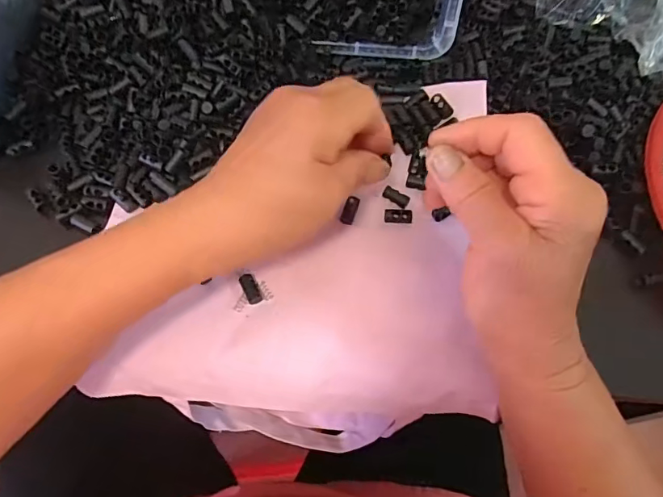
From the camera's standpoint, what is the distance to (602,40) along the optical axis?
0.376 metres

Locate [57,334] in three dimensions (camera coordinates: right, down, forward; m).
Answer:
(-0.126, 0.040, 0.224)

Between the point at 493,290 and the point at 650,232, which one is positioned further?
the point at 650,232

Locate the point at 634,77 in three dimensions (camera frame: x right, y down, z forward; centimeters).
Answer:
(22.8, -12.9, 36.6)

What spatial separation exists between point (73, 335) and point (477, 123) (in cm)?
21.5

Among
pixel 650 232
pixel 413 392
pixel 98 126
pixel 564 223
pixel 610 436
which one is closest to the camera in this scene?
pixel 564 223

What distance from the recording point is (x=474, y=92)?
34.9 cm

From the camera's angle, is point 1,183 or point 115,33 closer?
point 115,33

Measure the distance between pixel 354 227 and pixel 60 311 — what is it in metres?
0.179

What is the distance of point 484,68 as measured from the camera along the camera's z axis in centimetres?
37.6

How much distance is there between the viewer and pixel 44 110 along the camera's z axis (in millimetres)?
359

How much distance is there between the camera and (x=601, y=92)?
13.62 inches

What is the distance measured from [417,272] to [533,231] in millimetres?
100

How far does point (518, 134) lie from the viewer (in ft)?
0.717

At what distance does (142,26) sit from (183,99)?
7.2cm

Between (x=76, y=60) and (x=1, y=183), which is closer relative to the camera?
(x=76, y=60)

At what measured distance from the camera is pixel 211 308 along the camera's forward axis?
0.295 metres

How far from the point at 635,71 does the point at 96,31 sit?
1.328 feet

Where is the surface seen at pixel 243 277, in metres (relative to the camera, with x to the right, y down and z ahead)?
(-0.055, 0.018, 0.304)

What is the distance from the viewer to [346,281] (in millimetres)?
305

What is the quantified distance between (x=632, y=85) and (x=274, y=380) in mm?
333

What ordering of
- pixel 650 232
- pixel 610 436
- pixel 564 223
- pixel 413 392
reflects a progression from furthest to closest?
pixel 650 232 > pixel 413 392 > pixel 610 436 > pixel 564 223

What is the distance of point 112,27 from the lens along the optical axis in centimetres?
36.2
